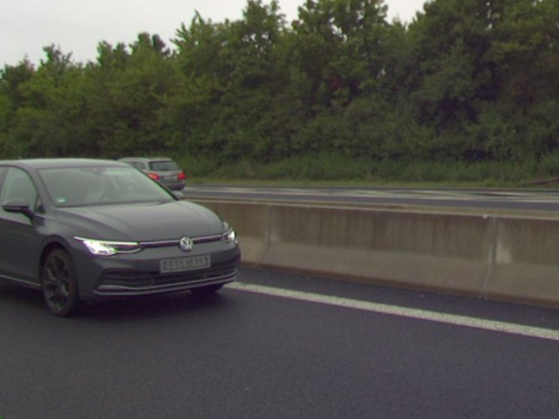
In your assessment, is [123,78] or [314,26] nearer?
[314,26]

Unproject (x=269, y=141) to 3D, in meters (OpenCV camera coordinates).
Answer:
(-0.51, -4.14, 52.69)

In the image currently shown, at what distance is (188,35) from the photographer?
6186 cm

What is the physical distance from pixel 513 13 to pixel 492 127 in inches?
239

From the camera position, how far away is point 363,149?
47512 mm

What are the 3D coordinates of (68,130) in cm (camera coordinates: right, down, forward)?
(-1652, -625, 6860)

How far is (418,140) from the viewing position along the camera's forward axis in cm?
4505

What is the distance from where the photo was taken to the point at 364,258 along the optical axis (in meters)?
9.51

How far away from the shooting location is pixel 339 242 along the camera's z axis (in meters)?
9.85

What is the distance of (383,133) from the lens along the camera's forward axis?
1836 inches

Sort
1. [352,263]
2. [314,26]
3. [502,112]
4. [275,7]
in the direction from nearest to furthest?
[352,263], [502,112], [314,26], [275,7]

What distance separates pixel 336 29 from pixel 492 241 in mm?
48774

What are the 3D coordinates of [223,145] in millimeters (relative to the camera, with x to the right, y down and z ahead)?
(-3597, -4202, 55920)

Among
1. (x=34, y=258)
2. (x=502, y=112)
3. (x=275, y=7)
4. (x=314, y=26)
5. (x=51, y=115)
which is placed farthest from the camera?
(x=51, y=115)

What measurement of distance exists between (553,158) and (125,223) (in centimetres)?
3371

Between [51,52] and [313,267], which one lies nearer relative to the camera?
[313,267]

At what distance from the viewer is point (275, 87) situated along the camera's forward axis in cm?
5579

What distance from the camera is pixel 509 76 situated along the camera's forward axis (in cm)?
4370

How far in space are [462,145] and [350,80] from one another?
10.6 m

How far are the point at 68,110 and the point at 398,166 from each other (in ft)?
108

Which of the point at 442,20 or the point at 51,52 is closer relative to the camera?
the point at 442,20

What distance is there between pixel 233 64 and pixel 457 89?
18600 mm

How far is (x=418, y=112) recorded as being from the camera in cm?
4570
